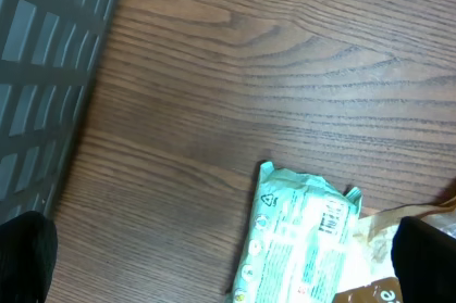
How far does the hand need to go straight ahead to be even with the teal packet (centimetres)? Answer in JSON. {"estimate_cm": 12.4}
